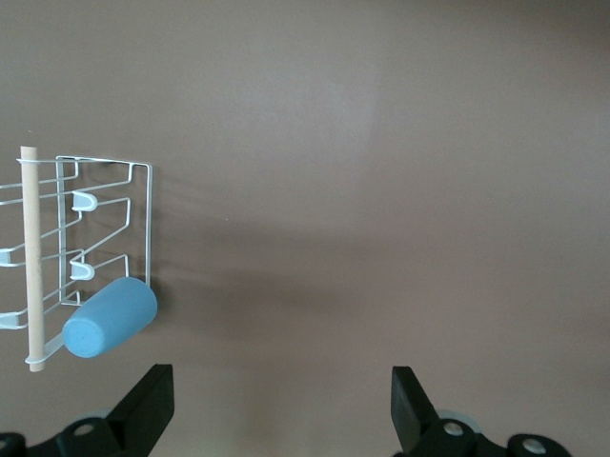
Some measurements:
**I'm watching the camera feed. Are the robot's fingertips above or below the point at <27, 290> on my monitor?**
below

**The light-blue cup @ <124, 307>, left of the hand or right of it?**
left

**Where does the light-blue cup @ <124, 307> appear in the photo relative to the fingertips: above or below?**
above

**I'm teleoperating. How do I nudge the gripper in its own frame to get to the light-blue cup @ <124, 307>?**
22.9 cm left, 6.2 cm down, 30.9 cm forward

